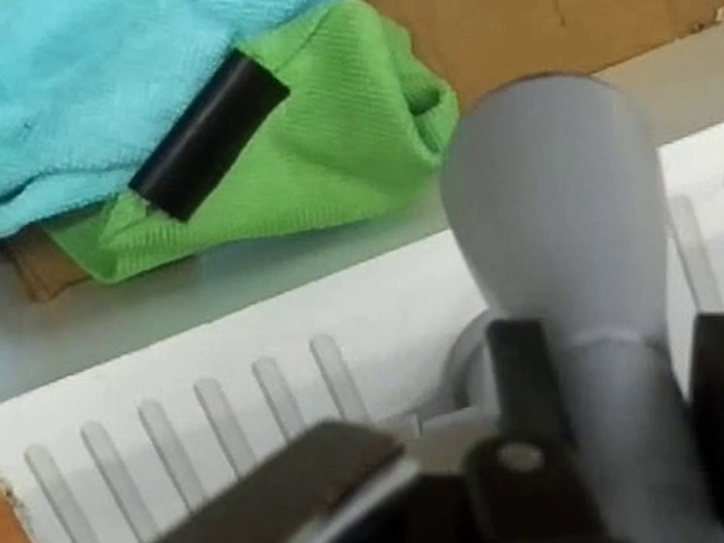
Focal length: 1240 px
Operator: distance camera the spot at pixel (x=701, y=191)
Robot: 0.350 metres.
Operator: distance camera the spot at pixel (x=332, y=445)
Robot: 0.127 metres.
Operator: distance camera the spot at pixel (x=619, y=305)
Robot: 0.173 metres.
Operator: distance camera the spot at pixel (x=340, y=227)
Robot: 0.385 metres.
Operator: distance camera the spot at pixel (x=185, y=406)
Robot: 0.374 metres.
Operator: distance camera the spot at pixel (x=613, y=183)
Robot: 0.181 metres.
